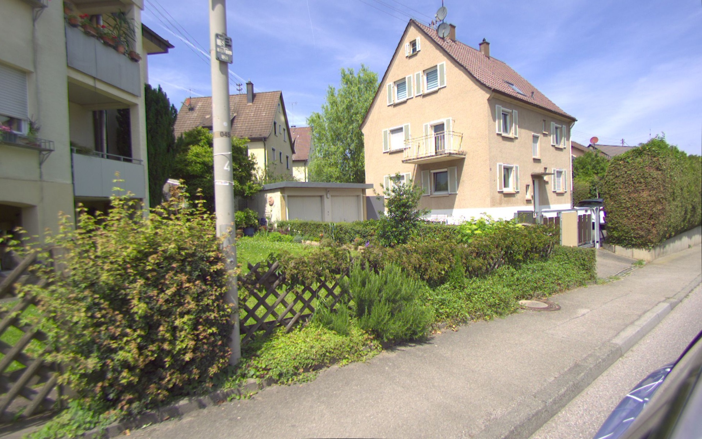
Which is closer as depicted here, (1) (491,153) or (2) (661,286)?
(2) (661,286)

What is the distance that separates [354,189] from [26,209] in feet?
48.8

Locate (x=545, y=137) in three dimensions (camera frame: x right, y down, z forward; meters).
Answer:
(11.55, -4.38, 21.05)

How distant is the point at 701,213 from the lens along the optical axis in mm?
16478

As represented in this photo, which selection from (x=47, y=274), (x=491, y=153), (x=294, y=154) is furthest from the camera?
(x=294, y=154)

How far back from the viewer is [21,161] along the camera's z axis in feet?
25.2

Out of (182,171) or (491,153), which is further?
(491,153)

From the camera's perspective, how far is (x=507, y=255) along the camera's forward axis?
676 centimetres

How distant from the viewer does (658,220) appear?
11.7m

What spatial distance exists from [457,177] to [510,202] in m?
2.92

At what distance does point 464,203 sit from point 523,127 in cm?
536

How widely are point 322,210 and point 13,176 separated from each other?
13041 millimetres

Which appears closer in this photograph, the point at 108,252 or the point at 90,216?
the point at 108,252

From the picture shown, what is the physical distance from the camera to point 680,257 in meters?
12.3

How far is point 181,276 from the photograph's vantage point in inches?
287

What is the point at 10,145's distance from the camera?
737cm

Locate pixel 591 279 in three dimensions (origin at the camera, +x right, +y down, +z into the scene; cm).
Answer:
(528, 132, 780)

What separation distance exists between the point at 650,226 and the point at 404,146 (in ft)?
40.0

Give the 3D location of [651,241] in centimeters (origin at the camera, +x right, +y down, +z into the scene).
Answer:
(992, 84, 1181)

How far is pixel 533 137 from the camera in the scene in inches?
790

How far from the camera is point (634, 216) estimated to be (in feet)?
39.3

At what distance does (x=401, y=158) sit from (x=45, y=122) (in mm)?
16599

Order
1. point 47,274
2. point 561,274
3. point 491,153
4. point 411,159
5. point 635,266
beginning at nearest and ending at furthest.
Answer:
point 47,274 → point 561,274 → point 635,266 → point 491,153 → point 411,159
